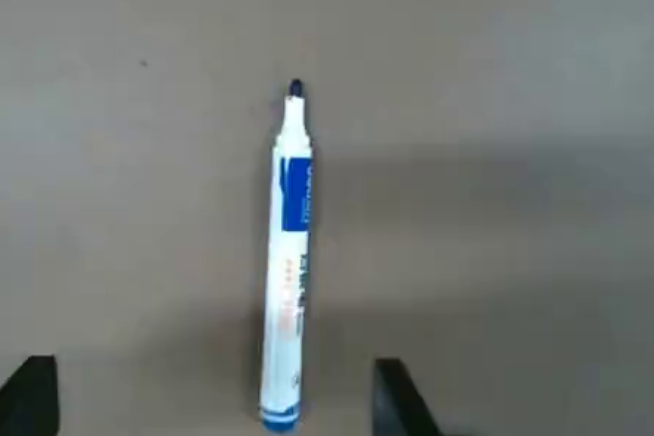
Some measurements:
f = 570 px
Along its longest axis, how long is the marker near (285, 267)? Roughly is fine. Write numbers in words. fourteen centimetres
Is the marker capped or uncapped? Uncapped
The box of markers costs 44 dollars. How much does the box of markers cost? The box of markers costs 44 dollars.
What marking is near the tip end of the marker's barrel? There is a solid blue rectangular patch with pale lettering on it.
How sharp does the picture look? Slightly blurry
